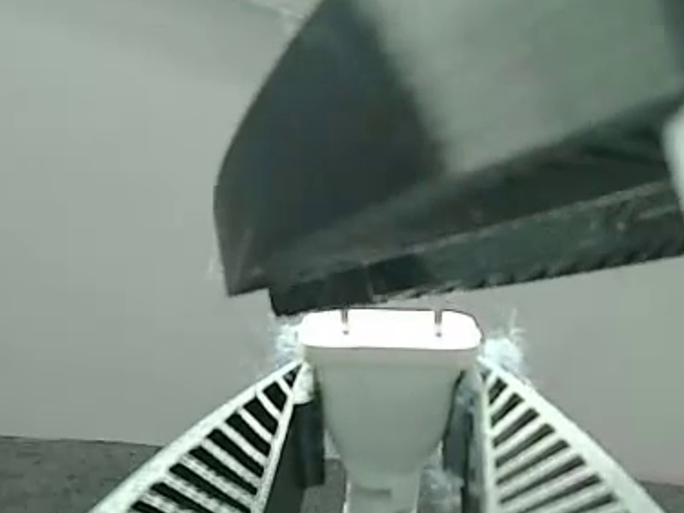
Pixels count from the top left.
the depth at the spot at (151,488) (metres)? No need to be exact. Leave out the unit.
0.10
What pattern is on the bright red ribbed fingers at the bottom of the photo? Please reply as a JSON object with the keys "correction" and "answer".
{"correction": "The ribbed fingers are white, not bright red.", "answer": "They have a row of slanted ribs with open gaps between them."}
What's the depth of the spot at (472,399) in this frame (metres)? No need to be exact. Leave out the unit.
0.12
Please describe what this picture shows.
Two white, ribbed gripper fingers hold a white object with two short metal prongs beneath a large, dark and grey object, against a plain pale background.
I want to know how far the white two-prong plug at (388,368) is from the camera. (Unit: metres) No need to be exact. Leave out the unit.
0.12
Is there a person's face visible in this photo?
No, there is not.
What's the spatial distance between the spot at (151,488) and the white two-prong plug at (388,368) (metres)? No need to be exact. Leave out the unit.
0.04
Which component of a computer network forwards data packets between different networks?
A router.
